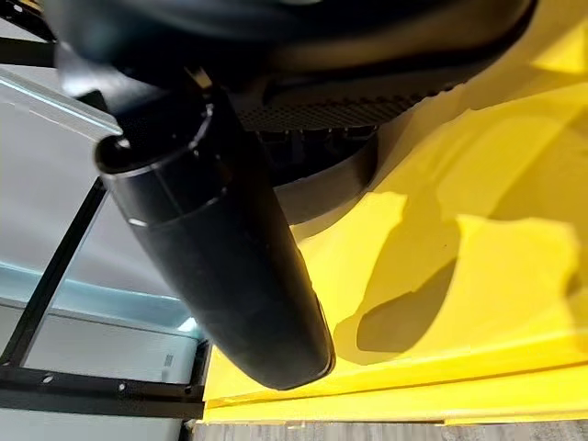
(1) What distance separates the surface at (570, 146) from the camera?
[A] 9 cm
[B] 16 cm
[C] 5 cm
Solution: [A] 9 cm
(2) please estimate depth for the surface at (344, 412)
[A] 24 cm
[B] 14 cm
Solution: [B] 14 cm
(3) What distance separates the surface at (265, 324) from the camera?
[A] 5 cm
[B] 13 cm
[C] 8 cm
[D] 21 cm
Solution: [C] 8 cm
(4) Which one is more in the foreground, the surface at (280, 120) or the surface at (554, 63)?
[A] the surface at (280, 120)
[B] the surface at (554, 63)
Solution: [A] the surface at (280, 120)
